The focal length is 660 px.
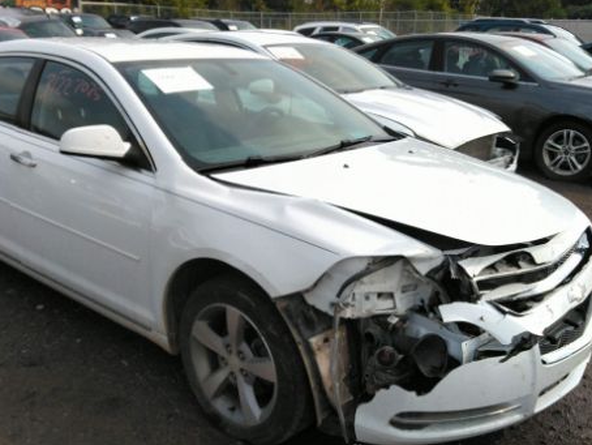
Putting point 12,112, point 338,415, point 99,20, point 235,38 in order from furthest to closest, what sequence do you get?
1. point 99,20
2. point 235,38
3. point 12,112
4. point 338,415

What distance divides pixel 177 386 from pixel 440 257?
1.55 metres

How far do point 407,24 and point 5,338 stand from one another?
35373mm

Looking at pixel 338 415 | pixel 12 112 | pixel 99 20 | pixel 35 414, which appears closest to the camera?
pixel 338 415

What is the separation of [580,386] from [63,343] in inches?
109

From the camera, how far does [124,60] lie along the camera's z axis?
11.3ft

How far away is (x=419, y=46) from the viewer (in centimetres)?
896

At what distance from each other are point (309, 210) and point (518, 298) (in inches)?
33.4

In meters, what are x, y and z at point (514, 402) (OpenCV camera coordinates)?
(0.80, 0.66, 2.49)

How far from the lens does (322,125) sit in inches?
146

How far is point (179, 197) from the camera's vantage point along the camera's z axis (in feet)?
9.37

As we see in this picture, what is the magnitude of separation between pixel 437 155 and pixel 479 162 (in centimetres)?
26

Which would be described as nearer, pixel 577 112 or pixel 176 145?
pixel 176 145

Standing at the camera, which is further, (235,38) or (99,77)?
(235,38)

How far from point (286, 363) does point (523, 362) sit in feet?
2.81

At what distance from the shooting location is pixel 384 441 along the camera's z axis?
2.42 meters

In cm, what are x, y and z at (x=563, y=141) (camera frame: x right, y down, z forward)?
(302, -91, 775)

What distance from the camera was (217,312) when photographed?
2.77 meters

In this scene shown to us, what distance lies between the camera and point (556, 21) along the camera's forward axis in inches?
1488

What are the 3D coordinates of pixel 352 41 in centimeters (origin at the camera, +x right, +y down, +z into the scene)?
(120, -389, 1446)

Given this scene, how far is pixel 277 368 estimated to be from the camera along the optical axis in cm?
254

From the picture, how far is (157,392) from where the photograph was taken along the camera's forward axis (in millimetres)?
3231

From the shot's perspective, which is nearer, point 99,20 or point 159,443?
point 159,443
